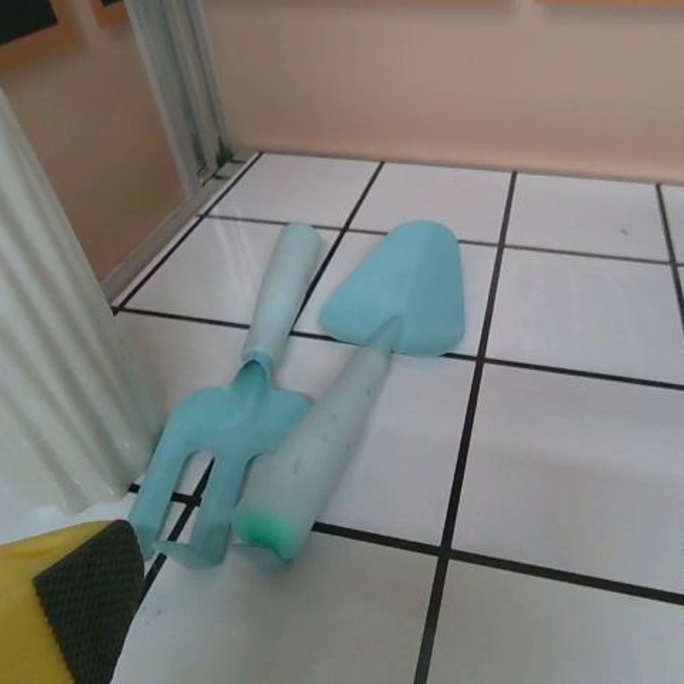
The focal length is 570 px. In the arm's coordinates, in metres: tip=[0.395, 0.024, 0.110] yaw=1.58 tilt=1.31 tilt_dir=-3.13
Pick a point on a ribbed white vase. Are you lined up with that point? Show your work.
Ribbed white vase: pixel (23, 327)
Going straight down, the gripper lands: below the image
Gap right in the image: about -0.111 m
Gap up in the image: about 0.076 m
Image right, in the arm's axes = (cos(yaw), sin(yaw)) = (cos(1.58), sin(1.58)) = (-0.009, 1.000)
Image up, in the arm's axes = (-sin(yaw), cos(yaw)) = (-1.000, -0.009)
Move = gap right * image right + gap up * image up = -0.111 * (-0.009, 1.000) + 0.076 * (-1.000, -0.009) = (-0.075, -0.112) m
Target = tip + move = (0.395, 0.024) + (-0.075, -0.112) = (0.320, -0.088) m
Length of the move = sqrt((-0.075)^2 + (-0.112)^2) = 0.135 m
Lined up (within 0.02 m)? 0.135 >= 0.02, so no
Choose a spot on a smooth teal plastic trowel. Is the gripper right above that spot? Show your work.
Smooth teal plastic trowel: pixel (366, 356)
Going straight down, the gripper lands: below the image
Gap right in the image: about -0.021 m
Gap up in the image: about 0.140 m
Image right, in the arm's axes = (cos(yaw), sin(yaw)) = (cos(1.58), sin(1.58)) = (-0.009, 1.000)
Image up, in the arm's axes = (-sin(yaw), cos(yaw)) = (-1.000, -0.009)
Move = gap right * image right + gap up * image up = -0.021 * (-0.009, 1.000) + 0.140 * (-1.000, -0.009) = (-0.140, -0.022) m
Target = tip + move = (0.395, 0.024) + (-0.140, -0.022) = (0.255, 0.002) m
Length of the move = sqrt((-0.140)^2 + (-0.022)^2) = 0.142 m
Lined up (within 0.02 m)? 0.142 >= 0.02, so no
